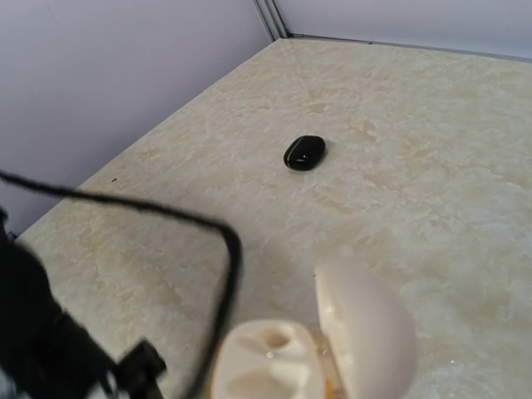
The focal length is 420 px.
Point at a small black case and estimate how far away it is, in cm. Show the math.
Location: (305, 153)
Edge pixels: (290, 168), (321, 137)
Size in the image = sqrt((321 - 290)^2 + (168 - 137)^2) = 44 px
Real size ≈ 5.5 cm
Distance from the camera = focal length * real size / size in the image = 420 * 5.5 / 44 = 52.5 cm
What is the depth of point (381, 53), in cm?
67.0
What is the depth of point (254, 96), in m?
0.744
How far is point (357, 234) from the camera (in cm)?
40.6
